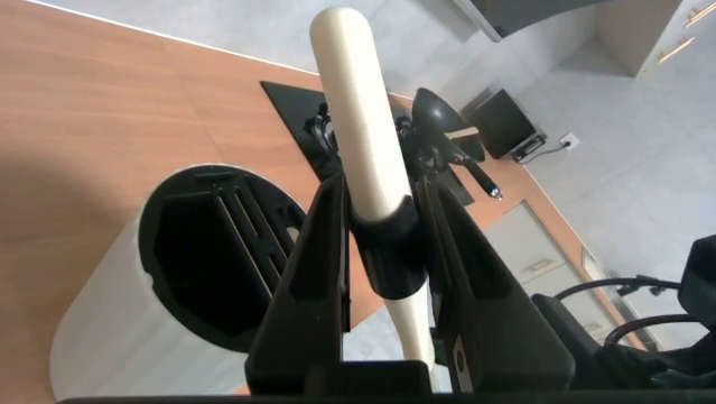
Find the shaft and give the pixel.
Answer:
[359, 124]

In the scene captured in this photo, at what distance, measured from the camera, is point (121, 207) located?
0.412 m

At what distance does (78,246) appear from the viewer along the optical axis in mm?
356

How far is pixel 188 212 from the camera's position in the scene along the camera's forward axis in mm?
234

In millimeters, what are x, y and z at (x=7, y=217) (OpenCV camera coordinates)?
(-321, 14, 330)

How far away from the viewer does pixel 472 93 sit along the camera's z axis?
5.292ft

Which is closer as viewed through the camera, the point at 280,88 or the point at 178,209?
the point at 178,209

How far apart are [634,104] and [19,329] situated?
208.7 cm

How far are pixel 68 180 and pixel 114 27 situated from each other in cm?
31.9

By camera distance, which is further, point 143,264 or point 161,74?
point 161,74

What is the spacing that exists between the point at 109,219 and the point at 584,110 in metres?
1.951

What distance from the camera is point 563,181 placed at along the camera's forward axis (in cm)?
181.5

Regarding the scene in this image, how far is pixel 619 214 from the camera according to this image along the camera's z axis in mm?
1721

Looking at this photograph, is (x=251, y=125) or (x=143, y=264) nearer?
(x=143, y=264)

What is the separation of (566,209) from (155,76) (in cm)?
186.7

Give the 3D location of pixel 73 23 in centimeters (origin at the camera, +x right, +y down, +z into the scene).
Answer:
(-40.3, -25.3, 51.5)

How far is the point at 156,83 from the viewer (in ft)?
1.856

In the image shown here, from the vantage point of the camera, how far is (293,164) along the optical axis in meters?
0.709
